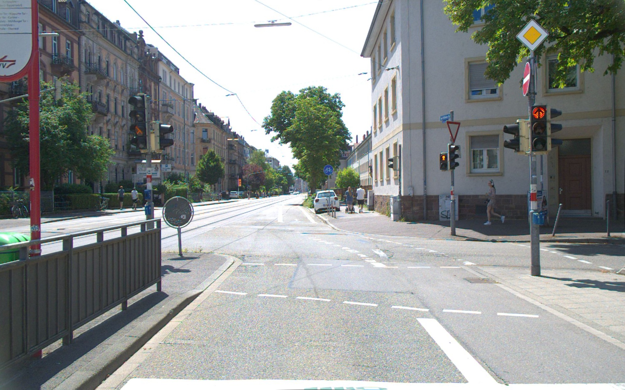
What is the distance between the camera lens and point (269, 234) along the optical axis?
61.5 feet

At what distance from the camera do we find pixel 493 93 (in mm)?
26636

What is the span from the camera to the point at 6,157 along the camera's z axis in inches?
1349

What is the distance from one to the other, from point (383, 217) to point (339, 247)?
12.4 metres

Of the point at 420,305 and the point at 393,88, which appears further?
the point at 393,88

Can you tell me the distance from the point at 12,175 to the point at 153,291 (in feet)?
121

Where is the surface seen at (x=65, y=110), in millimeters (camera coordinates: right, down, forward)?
(-17559, -5409, 36560)

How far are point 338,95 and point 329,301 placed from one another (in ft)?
188

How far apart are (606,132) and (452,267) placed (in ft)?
42.4

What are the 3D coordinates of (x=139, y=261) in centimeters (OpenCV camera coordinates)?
(-225, 83, 663)

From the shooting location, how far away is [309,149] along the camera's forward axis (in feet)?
170

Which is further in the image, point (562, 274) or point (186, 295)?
point (562, 274)

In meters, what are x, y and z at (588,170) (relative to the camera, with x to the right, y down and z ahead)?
(10.91, -0.82, 21.17)

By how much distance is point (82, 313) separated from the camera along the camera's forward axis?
5.04 metres

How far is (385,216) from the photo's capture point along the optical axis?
26.9m

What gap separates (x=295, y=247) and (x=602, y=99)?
1398 centimetres

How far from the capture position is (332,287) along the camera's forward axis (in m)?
8.55

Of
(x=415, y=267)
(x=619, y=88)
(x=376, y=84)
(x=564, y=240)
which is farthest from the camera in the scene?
(x=376, y=84)

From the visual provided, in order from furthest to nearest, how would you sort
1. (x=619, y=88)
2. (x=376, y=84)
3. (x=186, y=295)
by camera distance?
(x=376, y=84)
(x=619, y=88)
(x=186, y=295)

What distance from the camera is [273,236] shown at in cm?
1787

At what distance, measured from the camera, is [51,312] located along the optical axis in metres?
4.43

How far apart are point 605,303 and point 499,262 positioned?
13.9 ft

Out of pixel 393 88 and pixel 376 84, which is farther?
pixel 376 84
